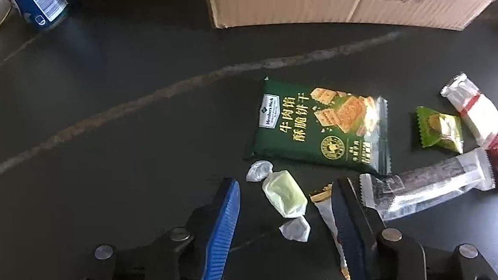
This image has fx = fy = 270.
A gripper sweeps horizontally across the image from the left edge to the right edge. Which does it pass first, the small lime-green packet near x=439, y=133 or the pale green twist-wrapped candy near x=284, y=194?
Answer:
The pale green twist-wrapped candy.
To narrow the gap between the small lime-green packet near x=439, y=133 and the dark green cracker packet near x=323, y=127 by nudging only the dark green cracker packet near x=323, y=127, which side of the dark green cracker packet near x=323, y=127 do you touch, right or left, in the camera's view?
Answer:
Left.
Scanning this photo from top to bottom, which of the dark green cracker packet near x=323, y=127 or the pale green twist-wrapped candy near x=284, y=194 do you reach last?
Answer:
The pale green twist-wrapped candy.
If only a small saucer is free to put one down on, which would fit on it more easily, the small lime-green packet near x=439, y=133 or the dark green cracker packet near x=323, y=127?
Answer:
The small lime-green packet.
